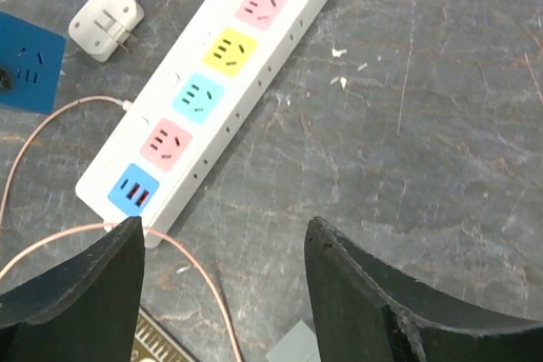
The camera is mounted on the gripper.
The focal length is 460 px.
Operator: Is the white power strip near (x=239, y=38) at a distance of less than 10 centimeters from the tips of the gripper fingers?
(A) No (B) Yes
Robot: A
